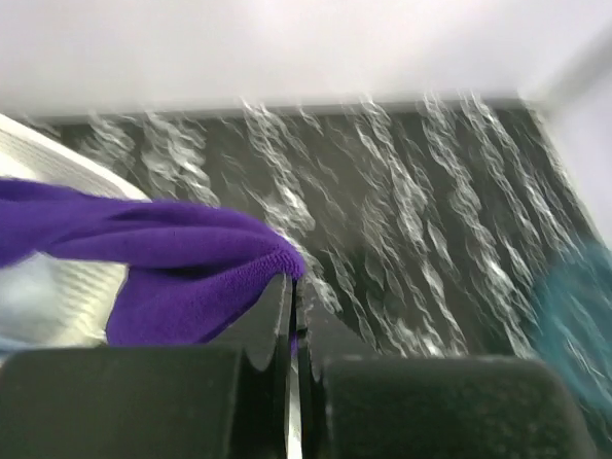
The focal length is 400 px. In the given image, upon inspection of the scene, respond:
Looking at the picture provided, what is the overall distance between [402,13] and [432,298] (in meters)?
0.43

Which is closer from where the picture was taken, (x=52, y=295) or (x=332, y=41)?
(x=52, y=295)

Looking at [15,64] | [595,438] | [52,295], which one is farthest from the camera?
[595,438]

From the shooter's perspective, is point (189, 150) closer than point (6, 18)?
No

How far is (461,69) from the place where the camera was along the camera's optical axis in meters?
0.75

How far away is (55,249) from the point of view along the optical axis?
20.7 cm

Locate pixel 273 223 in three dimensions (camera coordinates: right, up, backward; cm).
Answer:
(-4.8, 0.8, -58.9)

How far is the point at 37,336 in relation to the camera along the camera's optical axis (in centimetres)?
40.0

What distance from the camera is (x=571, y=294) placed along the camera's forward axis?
0.69 m

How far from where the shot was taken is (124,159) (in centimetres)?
56.5

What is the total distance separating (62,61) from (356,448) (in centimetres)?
61.8

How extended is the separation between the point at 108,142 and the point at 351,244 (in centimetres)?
38.3

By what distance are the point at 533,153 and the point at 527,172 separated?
2.12 inches

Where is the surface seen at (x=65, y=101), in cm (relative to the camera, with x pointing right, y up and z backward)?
(-34.9, 18.6, -57.2)

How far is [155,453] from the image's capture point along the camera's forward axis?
3.0 centimetres

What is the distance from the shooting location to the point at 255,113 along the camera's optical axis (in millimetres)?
654

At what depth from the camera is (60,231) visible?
20.7 cm

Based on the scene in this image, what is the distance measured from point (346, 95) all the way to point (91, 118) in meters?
0.42

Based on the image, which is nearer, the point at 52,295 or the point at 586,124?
the point at 52,295

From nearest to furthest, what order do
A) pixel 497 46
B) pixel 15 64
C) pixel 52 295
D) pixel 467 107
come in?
pixel 52 295 < pixel 15 64 < pixel 497 46 < pixel 467 107

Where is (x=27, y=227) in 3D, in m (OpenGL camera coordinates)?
(-0.147, 0.001, -0.207)

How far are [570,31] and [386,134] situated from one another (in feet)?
1.28

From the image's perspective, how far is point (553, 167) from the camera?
79.9cm
